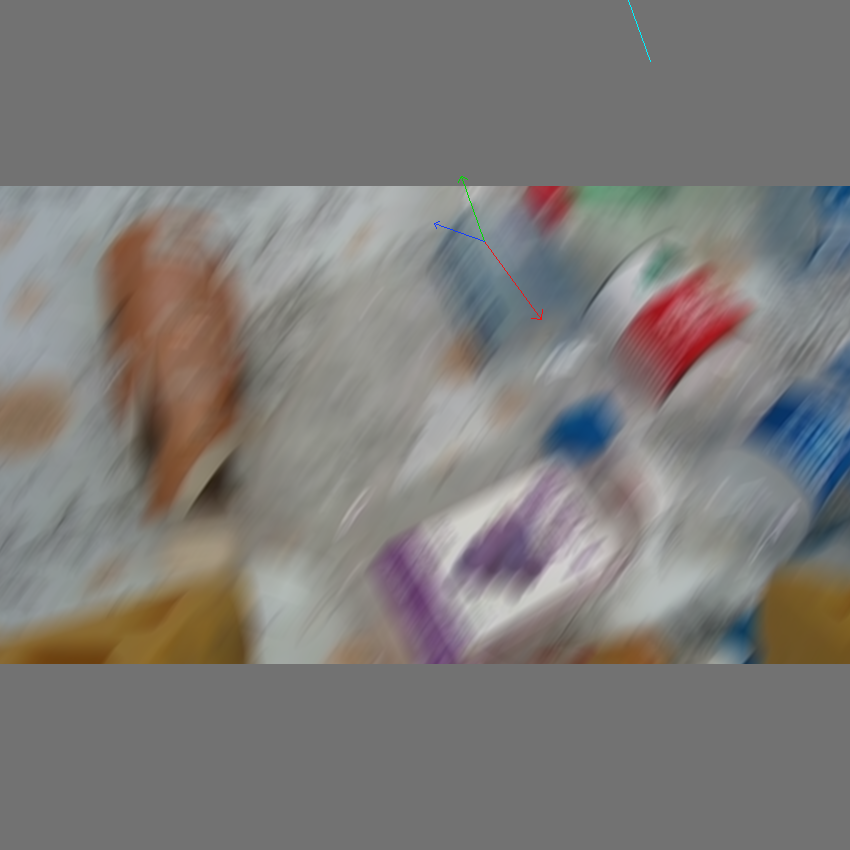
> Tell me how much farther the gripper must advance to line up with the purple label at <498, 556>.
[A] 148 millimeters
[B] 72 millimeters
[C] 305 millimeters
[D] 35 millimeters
A
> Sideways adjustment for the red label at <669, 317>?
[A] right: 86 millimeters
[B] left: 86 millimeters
A
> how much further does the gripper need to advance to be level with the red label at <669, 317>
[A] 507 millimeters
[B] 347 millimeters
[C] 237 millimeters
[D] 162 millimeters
C
